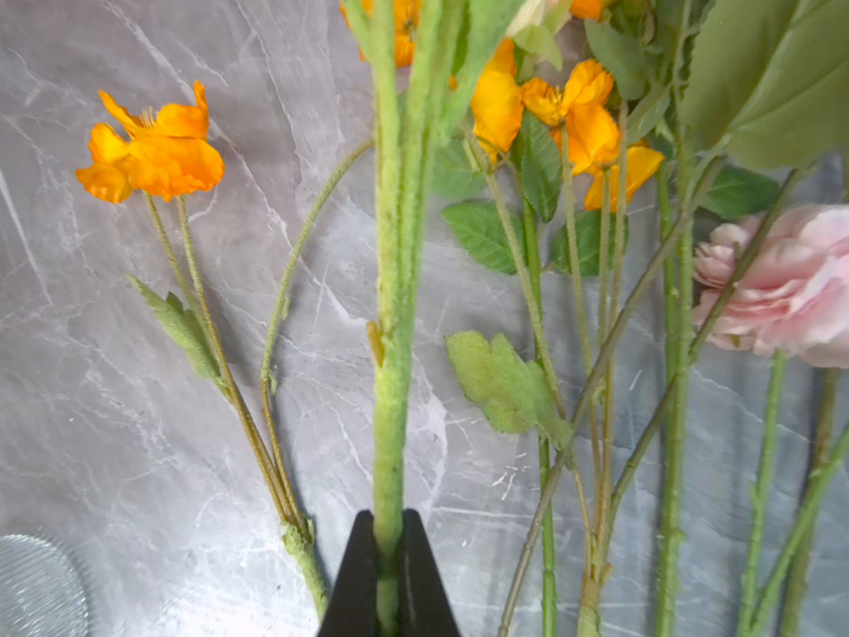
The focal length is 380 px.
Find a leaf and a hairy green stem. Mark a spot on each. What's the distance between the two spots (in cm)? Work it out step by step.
Leaf: pixel (473, 220), depth ≈ 21.2 cm
Hairy green stem: pixel (828, 386), depth ≈ 18.8 cm
Difference across the image ≈ 19.1 cm
Depth difference = 21.2 − 18.8 = 2.4 cm
Distance = √(difference across the image² + depth difference²) = √(19.1² + 2.4²) = 19.3 cm
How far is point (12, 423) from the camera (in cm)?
20.8
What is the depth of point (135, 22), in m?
0.256
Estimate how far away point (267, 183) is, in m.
0.228
